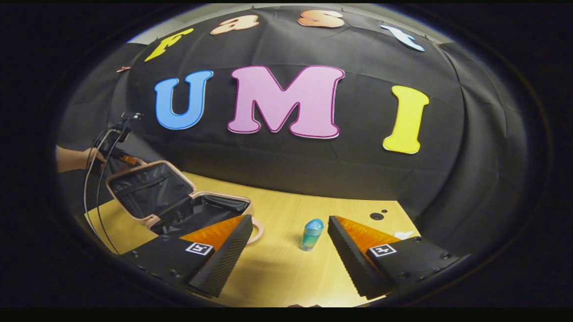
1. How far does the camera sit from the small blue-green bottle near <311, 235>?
0.305 metres
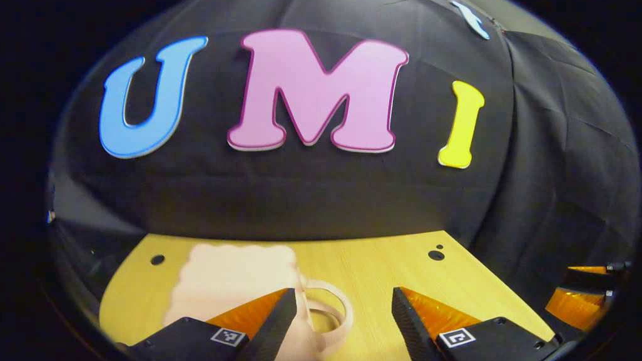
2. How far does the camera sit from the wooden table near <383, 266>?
0.488 metres
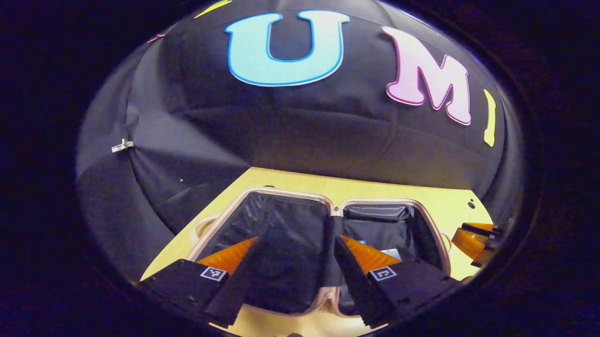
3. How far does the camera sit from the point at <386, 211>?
0.305 metres
